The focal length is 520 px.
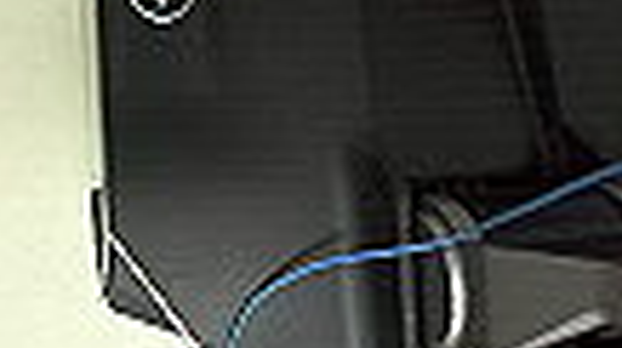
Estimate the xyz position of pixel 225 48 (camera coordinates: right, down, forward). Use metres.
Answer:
(-0.071, -0.104, 0.421)

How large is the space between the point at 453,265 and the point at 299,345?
134 millimetres

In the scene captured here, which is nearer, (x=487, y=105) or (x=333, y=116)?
(x=333, y=116)

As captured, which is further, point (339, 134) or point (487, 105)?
point (487, 105)

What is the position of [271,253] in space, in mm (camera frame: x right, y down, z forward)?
(-32, 62, 409)

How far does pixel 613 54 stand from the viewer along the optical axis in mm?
523

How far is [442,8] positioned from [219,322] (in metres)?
0.365

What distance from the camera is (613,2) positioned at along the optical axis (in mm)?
529

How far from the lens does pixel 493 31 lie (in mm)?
531

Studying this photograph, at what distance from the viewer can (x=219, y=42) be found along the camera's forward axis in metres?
0.420

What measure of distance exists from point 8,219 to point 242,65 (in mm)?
423

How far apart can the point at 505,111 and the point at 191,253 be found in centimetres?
32.9

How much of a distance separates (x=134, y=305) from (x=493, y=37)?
423 millimetres

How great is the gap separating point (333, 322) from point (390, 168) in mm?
128

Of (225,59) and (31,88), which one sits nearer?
(225,59)

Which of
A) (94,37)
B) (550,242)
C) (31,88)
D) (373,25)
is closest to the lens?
(550,242)

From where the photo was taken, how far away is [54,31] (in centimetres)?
65.0

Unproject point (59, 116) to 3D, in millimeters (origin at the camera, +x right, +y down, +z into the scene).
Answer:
(-327, -74, 656)

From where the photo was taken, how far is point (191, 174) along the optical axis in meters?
0.406

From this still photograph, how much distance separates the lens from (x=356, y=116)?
0.438 meters

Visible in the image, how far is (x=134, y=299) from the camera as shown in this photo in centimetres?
40.3

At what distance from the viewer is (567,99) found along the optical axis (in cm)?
50.1

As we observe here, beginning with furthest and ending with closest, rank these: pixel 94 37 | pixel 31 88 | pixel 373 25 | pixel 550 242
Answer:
pixel 31 88 → pixel 373 25 → pixel 94 37 → pixel 550 242
